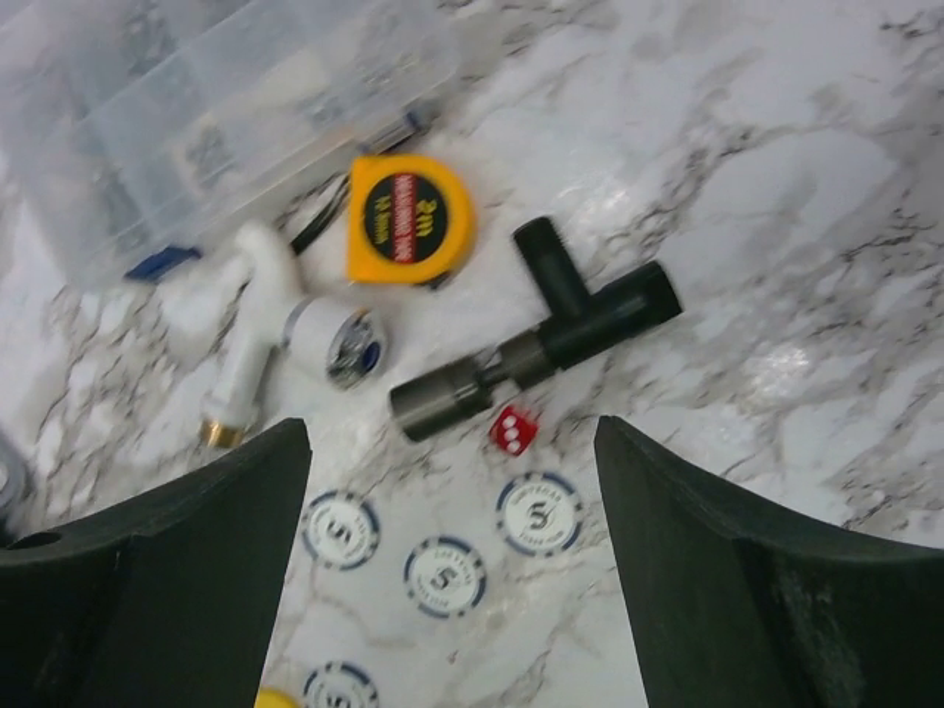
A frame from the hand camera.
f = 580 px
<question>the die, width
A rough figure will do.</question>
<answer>About 17 mm.</answer>
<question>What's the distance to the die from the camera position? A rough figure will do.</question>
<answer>I'd say 253 mm.</answer>
